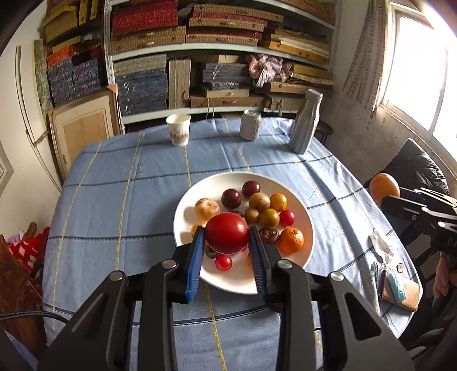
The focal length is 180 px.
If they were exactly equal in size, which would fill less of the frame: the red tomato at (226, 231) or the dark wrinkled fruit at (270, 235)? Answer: The dark wrinkled fruit.
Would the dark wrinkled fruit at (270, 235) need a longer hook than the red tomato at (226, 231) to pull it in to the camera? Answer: Yes.
